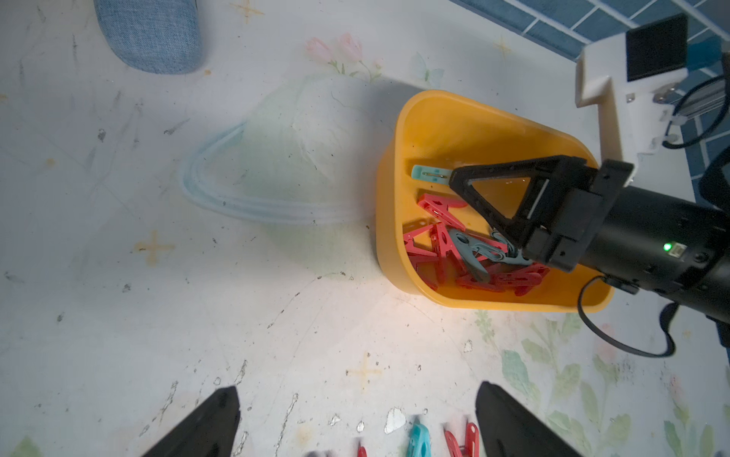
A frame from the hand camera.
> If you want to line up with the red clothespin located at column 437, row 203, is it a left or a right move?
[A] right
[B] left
A
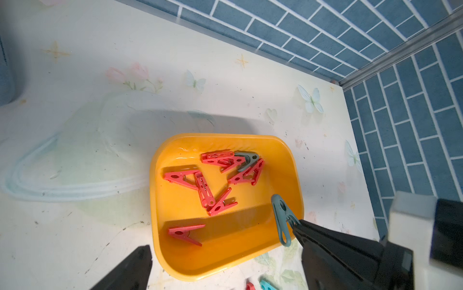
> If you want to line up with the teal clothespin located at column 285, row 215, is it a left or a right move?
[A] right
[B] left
A
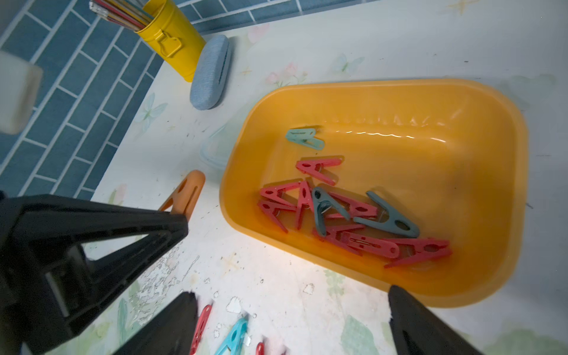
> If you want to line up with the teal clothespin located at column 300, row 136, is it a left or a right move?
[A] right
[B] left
A
